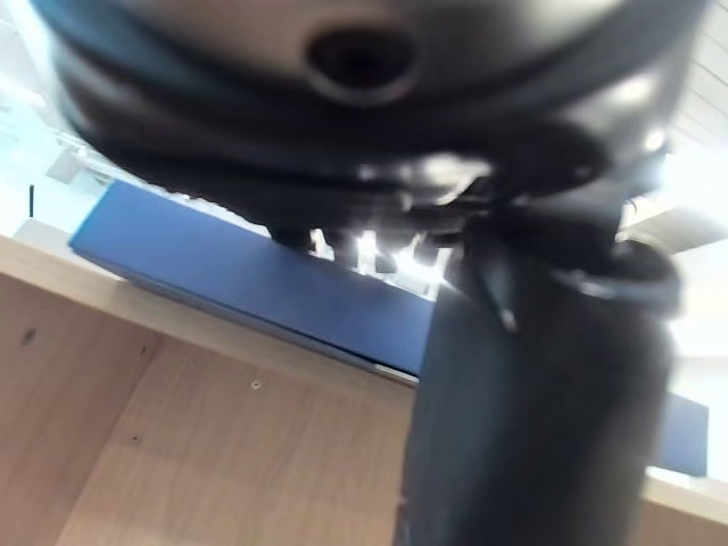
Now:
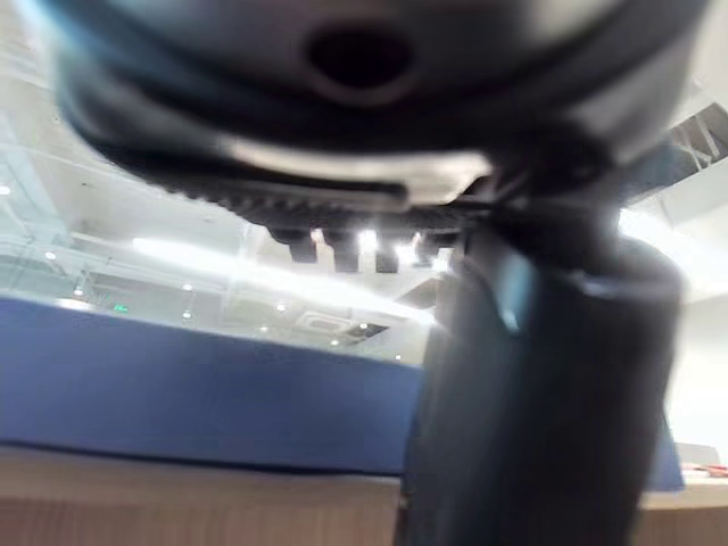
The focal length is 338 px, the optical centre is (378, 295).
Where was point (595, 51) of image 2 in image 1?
on the gripper
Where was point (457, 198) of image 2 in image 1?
on the gripper
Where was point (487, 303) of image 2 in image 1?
on the gripper
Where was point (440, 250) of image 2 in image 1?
on the gripper
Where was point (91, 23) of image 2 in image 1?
on the gripper
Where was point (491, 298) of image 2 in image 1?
on the gripper
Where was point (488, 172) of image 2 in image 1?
on the gripper
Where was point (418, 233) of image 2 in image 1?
on the gripper
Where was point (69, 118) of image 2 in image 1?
on the gripper
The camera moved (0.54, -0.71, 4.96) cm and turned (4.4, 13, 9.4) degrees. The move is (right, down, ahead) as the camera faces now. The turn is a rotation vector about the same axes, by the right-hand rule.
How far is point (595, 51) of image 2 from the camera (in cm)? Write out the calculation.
Same point in image 1: it moves with the camera, so can't triangulate
Depth: about 4.2 cm
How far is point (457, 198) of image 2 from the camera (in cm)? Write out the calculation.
Same point in image 1: it moves with the camera, so can't triangulate
Depth: about 5.5 cm
